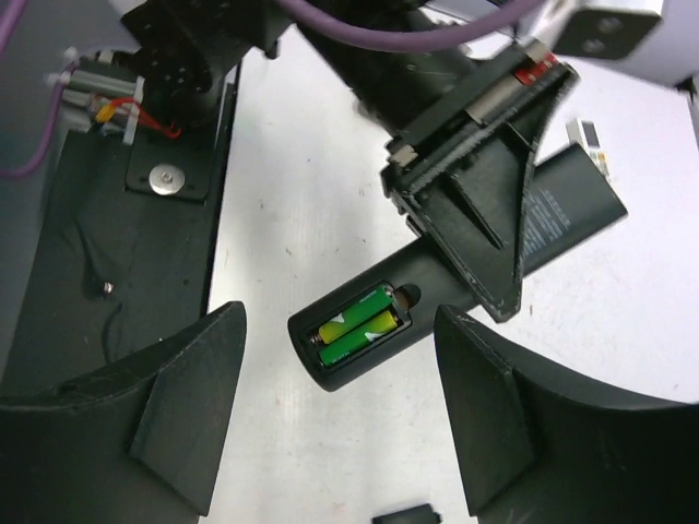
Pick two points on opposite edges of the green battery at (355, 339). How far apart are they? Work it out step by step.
Actual span: about 4.3 cm
Edges: (322, 360), (394, 317)
Span in the image = sqrt((394 - 322)^2 + (360 - 317)^2) = 84 px
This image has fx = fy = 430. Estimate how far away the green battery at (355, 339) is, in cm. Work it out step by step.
Depth = focal length * actual span / span in the image = 430 * 4.3 / 84 = 22.0 cm
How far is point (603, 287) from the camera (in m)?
0.524
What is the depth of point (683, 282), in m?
0.572
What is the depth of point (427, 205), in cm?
21.1
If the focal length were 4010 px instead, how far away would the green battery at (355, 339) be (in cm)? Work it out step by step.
Depth = focal length * actual span / span in the image = 4010 * 4.3 / 84 = 205.3 cm
